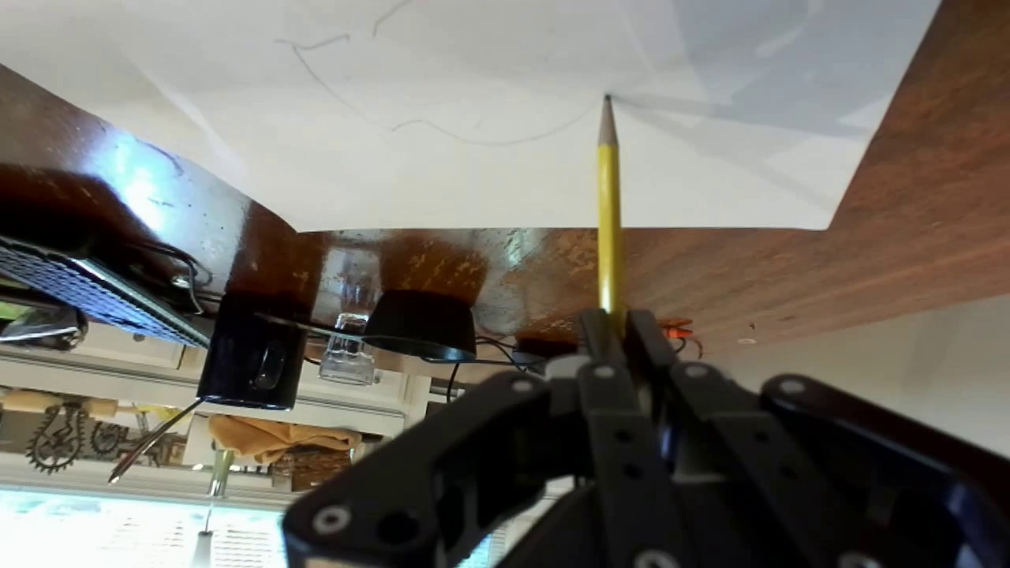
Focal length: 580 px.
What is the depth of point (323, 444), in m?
1.870
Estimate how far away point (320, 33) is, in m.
0.170
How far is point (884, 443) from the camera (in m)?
0.102
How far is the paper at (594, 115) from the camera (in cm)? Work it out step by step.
True size ≈ 28.1 cm
Opposite edges: (99, 115), (882, 115)
Apparent size = 882 - 99 = 783 px
Distance from the camera = focal length · true size / apparent size = 580 · 28.1 / 783 = 20.8 cm
